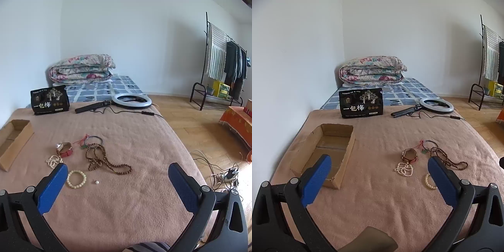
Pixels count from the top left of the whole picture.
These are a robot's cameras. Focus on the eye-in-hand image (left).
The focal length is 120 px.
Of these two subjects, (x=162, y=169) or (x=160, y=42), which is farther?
(x=160, y=42)

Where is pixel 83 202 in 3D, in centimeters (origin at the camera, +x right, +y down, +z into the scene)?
(-10.1, 18.8, 23.5)

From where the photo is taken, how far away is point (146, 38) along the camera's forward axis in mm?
1397

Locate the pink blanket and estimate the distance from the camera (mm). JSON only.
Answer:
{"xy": [120, 203], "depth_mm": 245}

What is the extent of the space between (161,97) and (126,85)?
0.884 meters

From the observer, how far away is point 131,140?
0.444 meters

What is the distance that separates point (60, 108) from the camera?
0.602 metres

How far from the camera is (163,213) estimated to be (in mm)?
223

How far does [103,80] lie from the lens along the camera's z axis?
4.084 feet

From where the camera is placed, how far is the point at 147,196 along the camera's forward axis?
0.264 metres

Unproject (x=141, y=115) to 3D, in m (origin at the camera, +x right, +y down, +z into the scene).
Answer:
(0.080, -0.056, 0.620)

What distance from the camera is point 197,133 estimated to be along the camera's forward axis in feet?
3.557

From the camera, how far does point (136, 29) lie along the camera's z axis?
130.9cm

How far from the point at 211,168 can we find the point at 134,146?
28.85 inches

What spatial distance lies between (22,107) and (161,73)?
188.7cm

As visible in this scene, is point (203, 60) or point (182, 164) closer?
point (182, 164)

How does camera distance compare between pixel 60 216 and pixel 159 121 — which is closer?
pixel 60 216

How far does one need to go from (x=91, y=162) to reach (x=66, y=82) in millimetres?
1138
